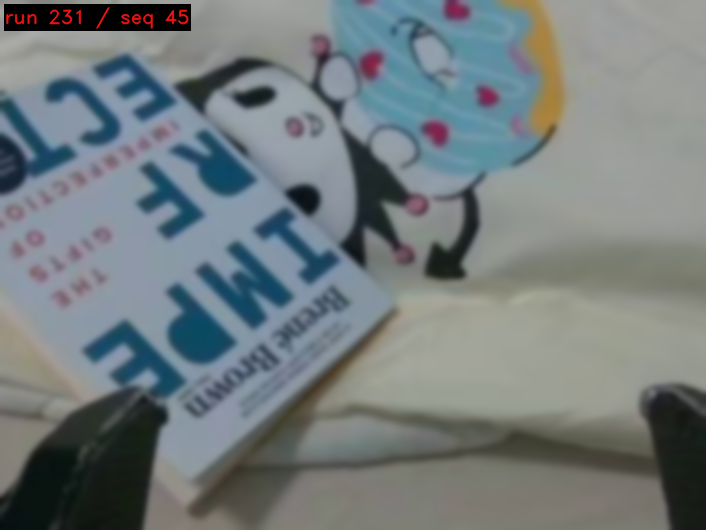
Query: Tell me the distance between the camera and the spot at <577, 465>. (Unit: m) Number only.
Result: 0.383
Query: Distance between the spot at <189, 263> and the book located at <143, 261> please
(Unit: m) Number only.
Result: 0.020
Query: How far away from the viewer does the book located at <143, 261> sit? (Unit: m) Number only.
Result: 0.364
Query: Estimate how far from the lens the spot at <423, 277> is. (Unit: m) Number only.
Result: 0.395
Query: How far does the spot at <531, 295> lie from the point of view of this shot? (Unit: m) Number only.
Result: 0.382
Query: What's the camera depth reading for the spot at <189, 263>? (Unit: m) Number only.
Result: 0.371
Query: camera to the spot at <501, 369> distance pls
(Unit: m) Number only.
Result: 0.367
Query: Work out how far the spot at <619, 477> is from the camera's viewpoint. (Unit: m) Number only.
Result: 0.381
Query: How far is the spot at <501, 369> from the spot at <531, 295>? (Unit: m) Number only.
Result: 0.040
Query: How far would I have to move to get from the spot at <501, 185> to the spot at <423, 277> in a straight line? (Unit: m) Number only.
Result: 0.057
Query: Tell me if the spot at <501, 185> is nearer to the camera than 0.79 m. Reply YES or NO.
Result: YES
